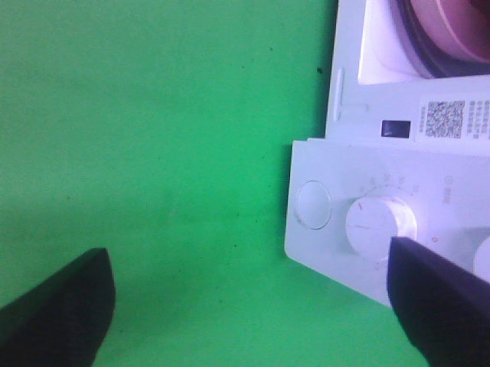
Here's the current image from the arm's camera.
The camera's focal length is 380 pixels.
Seen from the wrist camera, the round button at (x=314, y=206) is offset from the fingertips by fifty-one millimetres to the right.
The range from the camera to the round button at (x=314, y=206) is two hundred sixty-nine millimetres.
